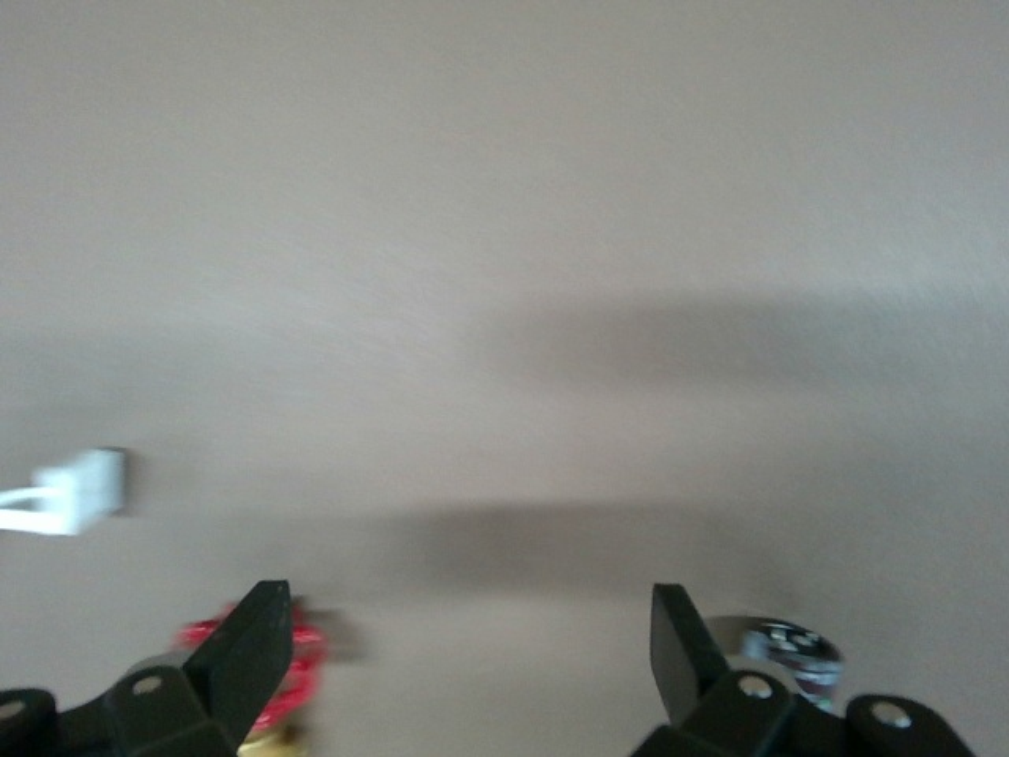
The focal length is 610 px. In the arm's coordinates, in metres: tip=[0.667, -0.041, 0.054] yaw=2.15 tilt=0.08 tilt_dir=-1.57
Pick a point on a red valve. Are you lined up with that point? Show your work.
Red valve: pixel (300, 686)
Going straight down, the gripper lands at: (493, 544)
Gap right in the image ≈ -0.065 m
Gap up in the image ≈ -0.042 m
Image right, in the arm's axes = (cos(yaw), sin(yaw)) = (cos(2.15), sin(2.15)) = (-0.547, 0.837)
Image up, in the arm's axes = (-sin(yaw), cos(yaw)) = (-0.837, -0.547)
Move = gap right × image right + gap up × image up = -0.065 × (-0.547, 0.837) + (-0.042) × (-0.837, -0.547) = (0.071, -0.031) m
New position = tip + move = (0.667, -0.041) + (0.071, -0.031) = (0.738, -0.072) m
Length of the move = √(0.071² + (-0.031)²) = 0.077 m
Lined up (within 0.02 m)? 0.077 ≥ 0.02, so no
